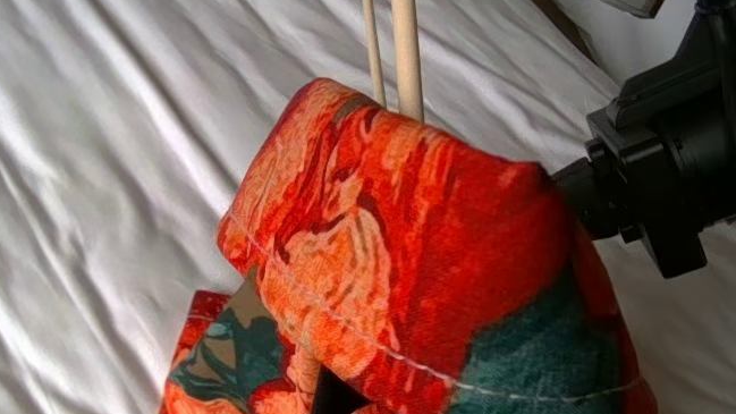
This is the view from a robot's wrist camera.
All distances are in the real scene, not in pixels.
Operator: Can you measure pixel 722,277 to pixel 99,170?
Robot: The direct distance between pixel 722,277 and pixel 99,170 works out to 50.4 centimetres.
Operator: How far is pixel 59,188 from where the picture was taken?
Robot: From the viewpoint of this photo, pixel 59,188 is 49.5 centimetres away.
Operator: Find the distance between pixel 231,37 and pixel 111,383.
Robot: The estimated distance from pixel 111,383 to pixel 231,37 is 31.6 centimetres.
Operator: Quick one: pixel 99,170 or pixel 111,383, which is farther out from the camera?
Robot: Of pixel 111,383 and pixel 99,170, the one sitting further away is pixel 99,170.
